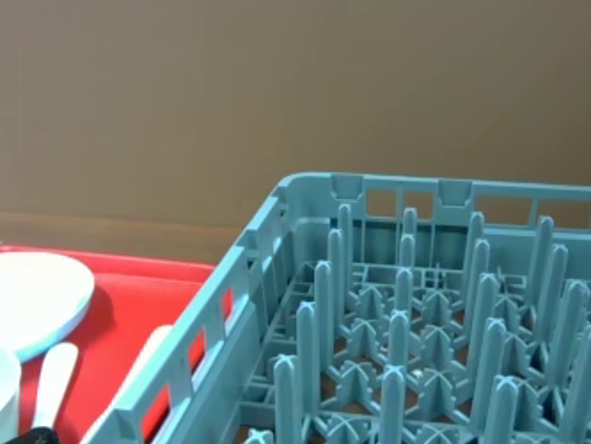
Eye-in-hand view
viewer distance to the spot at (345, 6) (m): 0.56
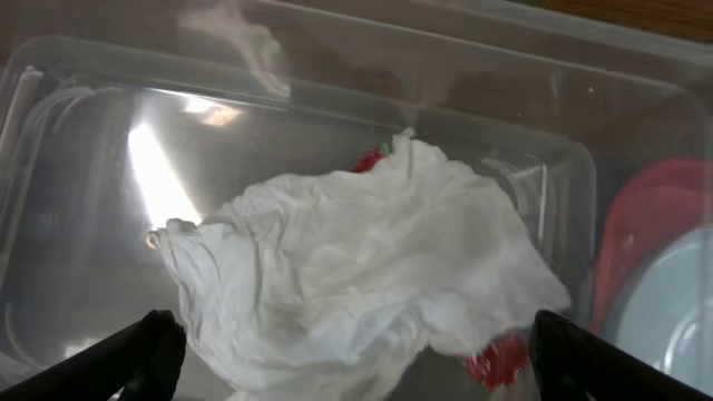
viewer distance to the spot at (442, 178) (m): 0.17
